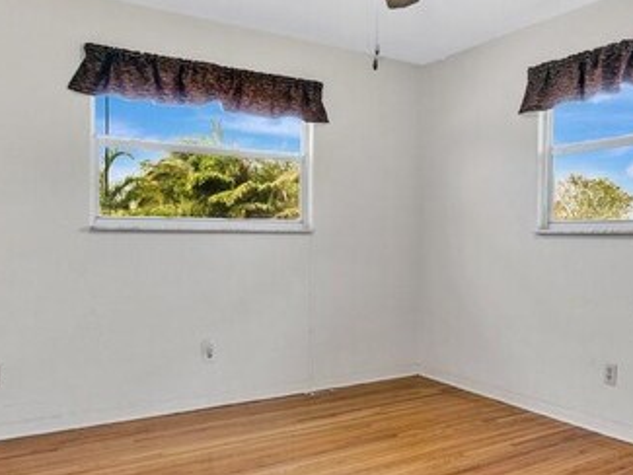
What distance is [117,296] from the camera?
147 inches

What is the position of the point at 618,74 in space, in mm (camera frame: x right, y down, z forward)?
(1630, -882, 3070)

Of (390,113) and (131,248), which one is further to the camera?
(390,113)

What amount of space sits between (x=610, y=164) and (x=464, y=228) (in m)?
1.22

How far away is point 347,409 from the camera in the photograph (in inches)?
151

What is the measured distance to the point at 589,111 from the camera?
342cm

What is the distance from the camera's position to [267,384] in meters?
4.16

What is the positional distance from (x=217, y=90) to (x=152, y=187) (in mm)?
721

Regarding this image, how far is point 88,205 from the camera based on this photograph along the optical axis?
368 centimetres

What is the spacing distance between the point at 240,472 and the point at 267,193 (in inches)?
76.3

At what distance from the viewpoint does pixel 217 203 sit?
4097 mm

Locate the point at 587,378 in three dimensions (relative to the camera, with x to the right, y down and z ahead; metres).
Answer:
(1.57, 0.82, 3.31)

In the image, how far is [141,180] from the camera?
3.88 metres

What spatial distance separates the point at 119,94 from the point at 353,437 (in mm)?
2360

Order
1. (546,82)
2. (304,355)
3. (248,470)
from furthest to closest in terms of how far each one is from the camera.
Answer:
(304,355) > (546,82) > (248,470)

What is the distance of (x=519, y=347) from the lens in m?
3.80

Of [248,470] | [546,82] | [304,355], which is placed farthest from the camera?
[304,355]

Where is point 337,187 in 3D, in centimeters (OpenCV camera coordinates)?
(17, -36, 439)

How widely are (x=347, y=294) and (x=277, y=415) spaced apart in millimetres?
1070

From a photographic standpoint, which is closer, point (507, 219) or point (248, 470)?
point (248, 470)

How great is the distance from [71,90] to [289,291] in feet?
5.80

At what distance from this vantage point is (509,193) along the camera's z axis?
390cm
